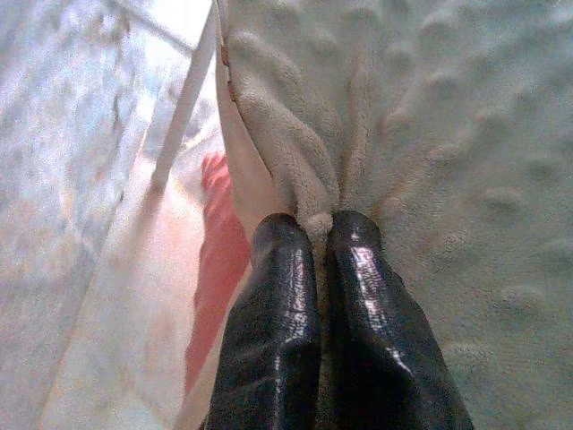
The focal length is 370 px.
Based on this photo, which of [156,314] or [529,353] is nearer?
[529,353]

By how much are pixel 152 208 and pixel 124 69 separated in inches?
9.48

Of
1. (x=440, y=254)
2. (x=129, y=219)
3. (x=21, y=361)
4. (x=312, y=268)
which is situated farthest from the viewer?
(x=129, y=219)

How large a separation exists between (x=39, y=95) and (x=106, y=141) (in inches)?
4.46

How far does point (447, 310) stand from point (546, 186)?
0.05m

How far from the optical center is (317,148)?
0.10 meters

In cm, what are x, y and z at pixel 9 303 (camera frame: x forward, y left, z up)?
(39.3, 30.4, -9.5)

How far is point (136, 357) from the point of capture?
1.313ft

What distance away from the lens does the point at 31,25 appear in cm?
55.1

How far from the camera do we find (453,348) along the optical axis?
0.09 meters

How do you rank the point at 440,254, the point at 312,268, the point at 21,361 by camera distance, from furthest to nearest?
the point at 21,361 → the point at 440,254 → the point at 312,268

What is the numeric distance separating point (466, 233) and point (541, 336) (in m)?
0.03

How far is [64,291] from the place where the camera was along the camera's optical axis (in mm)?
411

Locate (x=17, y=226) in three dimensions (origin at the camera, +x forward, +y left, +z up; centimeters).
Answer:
(42.7, 32.1, -1.3)

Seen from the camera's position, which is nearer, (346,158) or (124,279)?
(346,158)

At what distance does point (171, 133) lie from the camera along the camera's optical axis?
0.48 metres

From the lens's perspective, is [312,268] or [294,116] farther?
[294,116]

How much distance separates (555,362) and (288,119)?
0.09 metres

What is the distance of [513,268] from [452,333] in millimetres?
25

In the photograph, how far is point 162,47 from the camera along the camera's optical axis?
1.960 ft

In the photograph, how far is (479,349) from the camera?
0.09 meters

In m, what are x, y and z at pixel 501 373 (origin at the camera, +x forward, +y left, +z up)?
(0.082, -0.047, -0.036)

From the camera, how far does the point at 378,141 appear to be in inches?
4.30
